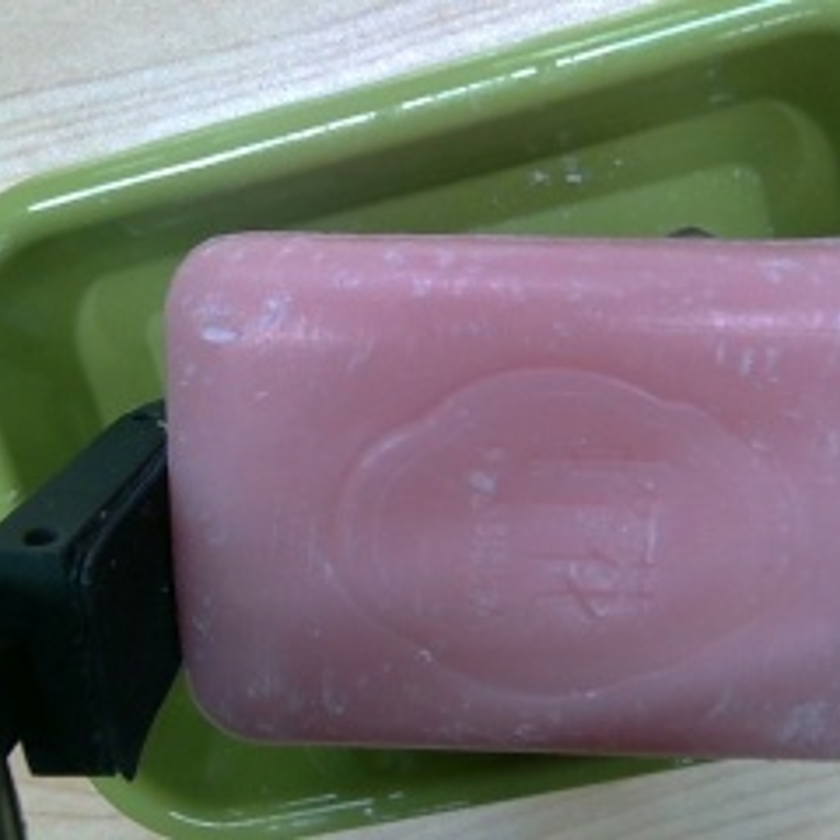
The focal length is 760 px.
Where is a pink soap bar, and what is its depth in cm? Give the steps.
Pixel: (572, 463)
Edge pixels: (570, 749), (578, 242)
Size in the image = √((578 - 570)² + (749 - 242)²) = 507 px
True size ≈ 4.7 cm
Distance = focal length · true size / size in the image = 760 · 4.7 / 507 = 7.0 cm
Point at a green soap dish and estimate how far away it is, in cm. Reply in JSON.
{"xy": [761, 117], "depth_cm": 10.1}
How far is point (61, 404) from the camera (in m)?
0.106
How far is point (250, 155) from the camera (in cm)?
8.3
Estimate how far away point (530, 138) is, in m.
0.093
